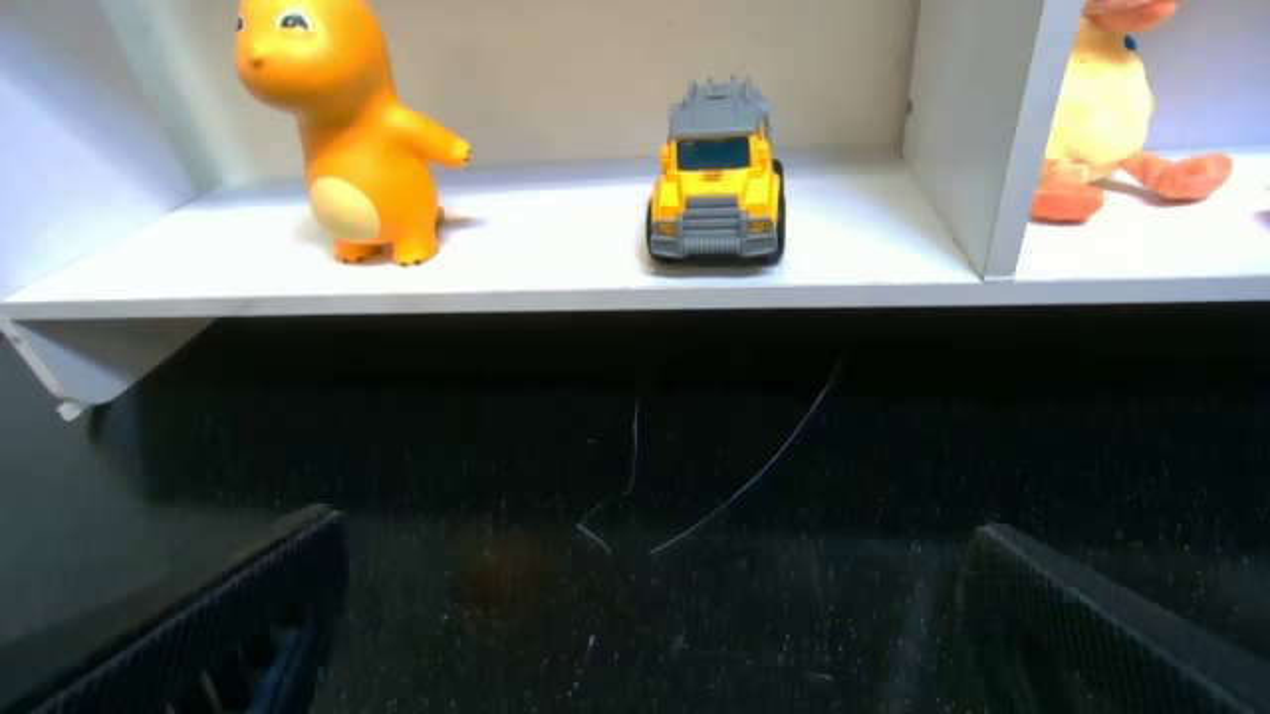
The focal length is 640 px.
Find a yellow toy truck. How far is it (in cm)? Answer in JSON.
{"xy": [717, 207], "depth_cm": 28.1}
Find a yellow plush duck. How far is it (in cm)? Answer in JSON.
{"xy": [1104, 100], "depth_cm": 30.9}
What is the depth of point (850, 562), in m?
0.27
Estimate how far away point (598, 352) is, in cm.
42.6
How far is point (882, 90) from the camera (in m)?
0.41
